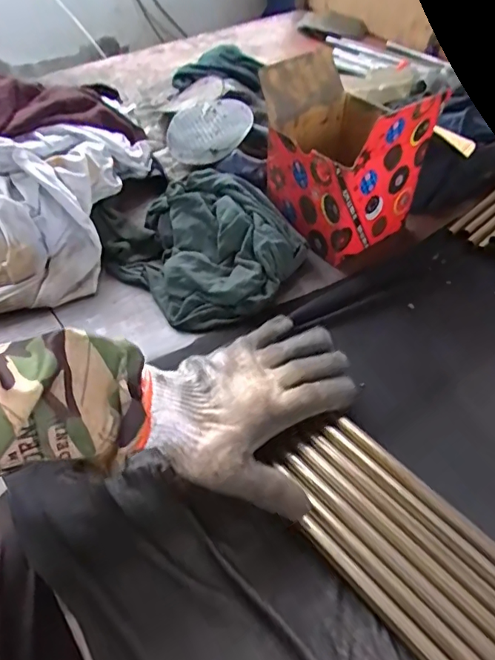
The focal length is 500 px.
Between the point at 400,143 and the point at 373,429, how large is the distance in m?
0.287

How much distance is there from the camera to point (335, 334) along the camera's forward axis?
0.491m

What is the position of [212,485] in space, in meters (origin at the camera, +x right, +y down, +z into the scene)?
(-0.025, 0.108, 0.349)

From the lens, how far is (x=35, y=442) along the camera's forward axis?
30.0 cm

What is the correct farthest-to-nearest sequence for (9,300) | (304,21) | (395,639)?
(304,21)
(9,300)
(395,639)

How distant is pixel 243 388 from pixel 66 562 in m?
0.177

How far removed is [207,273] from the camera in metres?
0.527

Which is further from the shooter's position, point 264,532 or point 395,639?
point 264,532

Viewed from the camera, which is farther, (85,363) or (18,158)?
(18,158)

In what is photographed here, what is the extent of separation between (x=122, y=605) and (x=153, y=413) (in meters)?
0.131

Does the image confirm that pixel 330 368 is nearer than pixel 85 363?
No

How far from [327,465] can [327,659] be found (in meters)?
0.130

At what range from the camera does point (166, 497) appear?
0.396 metres

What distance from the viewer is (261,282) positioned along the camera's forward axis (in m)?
0.517

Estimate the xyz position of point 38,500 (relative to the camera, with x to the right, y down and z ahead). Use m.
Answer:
(-0.162, 0.133, 0.388)

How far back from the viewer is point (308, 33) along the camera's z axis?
1104mm

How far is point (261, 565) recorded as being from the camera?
366 mm

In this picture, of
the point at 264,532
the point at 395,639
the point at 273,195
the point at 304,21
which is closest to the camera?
the point at 395,639

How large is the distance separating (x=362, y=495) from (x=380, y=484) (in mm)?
18

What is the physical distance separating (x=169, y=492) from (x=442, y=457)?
22.8 cm

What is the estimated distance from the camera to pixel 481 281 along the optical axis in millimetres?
551

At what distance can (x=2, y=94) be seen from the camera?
0.595m

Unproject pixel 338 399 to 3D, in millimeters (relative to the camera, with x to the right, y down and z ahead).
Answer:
(75, 58, 415)
